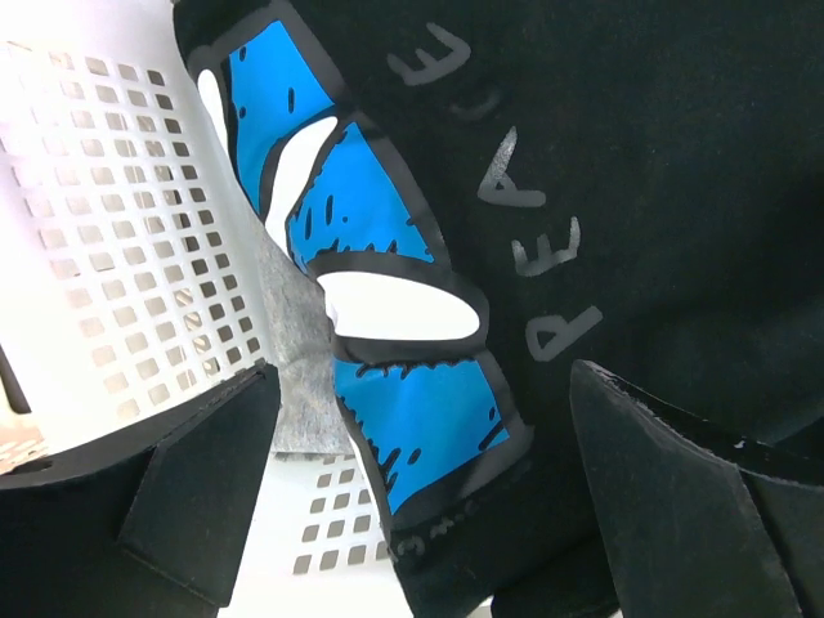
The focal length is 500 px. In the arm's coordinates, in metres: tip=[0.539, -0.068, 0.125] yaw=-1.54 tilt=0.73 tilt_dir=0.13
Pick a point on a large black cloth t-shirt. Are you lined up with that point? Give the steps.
Large black cloth t-shirt: pixel (671, 193)
Going straight down, the gripper lands at: (436, 337)
Offset right in the picture ≈ 0.091 m
Offset up in the picture ≈ 0.056 m
Picture right, in the arm's axes = (cos(yaw), sin(yaw)) = (cos(-1.54), sin(-1.54)) = (0.031, -1.000)
Picture up, in the arm's axes = (-sin(yaw), cos(yaw)) = (1.000, 0.031)
Move = offset right × picture right + offset up × picture up = 0.091 × (0.031, -1.000) + 0.056 × (1.000, 0.031) = (0.059, -0.089) m
Target = tip + move = (0.539, -0.068) + (0.059, -0.089) = (0.598, -0.157) m
Length of the move = √(0.059² + (-0.089)²) = 0.107 m
Lined up (within 0.02 m)? 0.107 ≥ 0.02, so no
